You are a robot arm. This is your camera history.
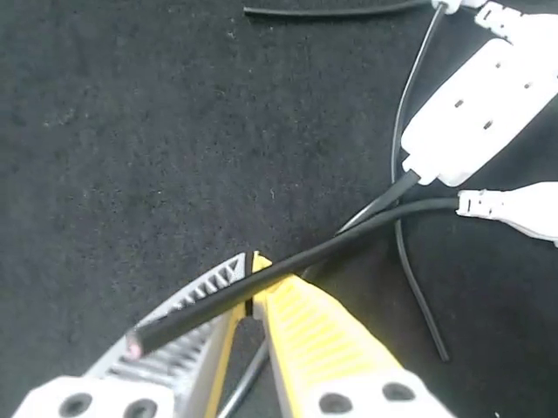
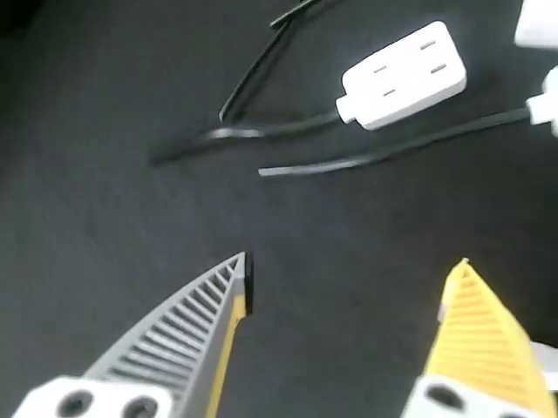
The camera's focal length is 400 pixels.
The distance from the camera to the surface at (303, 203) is 8.2 in.
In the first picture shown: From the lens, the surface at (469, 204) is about 5.6 in away.
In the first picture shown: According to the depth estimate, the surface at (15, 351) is 6.0 in from the camera.
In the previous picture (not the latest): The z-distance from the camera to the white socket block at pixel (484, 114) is 5.4 in.
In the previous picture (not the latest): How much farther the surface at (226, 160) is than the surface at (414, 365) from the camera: 0.9 in.
